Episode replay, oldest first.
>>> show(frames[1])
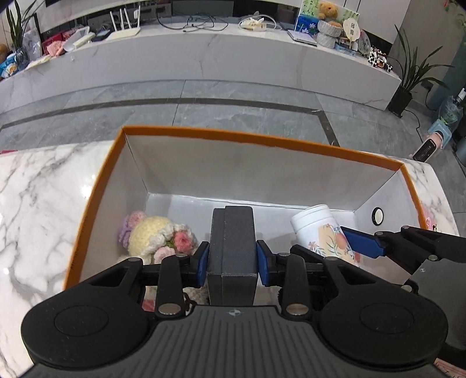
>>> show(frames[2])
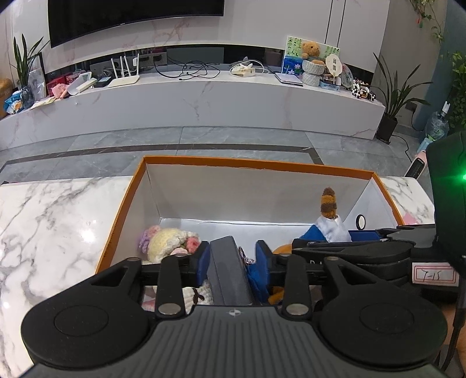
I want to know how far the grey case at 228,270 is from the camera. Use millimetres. about 188 millimetres
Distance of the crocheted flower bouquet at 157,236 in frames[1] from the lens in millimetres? about 156 millimetres
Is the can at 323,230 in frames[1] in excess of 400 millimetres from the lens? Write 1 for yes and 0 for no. 0
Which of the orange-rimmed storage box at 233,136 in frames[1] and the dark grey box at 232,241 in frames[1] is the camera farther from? the orange-rimmed storage box
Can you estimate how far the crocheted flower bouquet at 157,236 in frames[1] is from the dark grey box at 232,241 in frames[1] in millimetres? about 61 millimetres
